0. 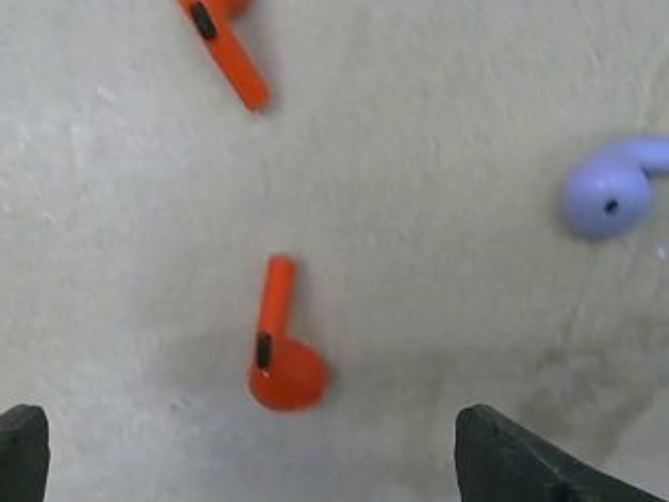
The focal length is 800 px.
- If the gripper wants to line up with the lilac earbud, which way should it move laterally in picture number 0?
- Right
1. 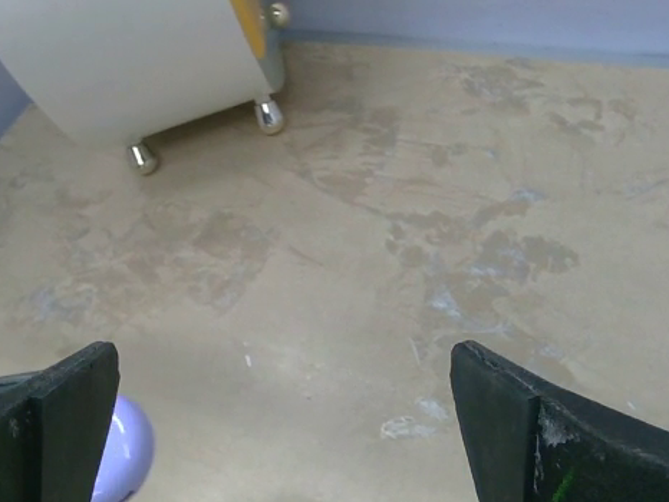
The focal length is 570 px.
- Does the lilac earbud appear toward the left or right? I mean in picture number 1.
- Left
